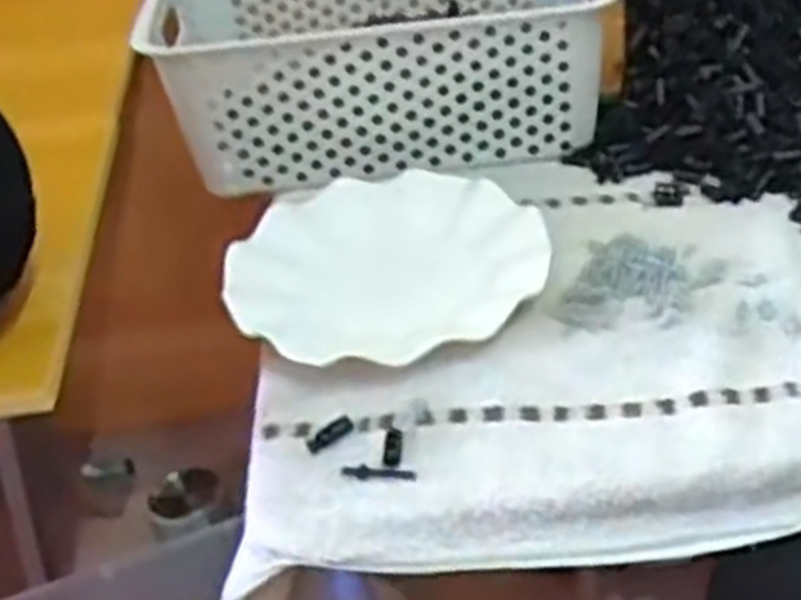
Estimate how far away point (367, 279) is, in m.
0.622
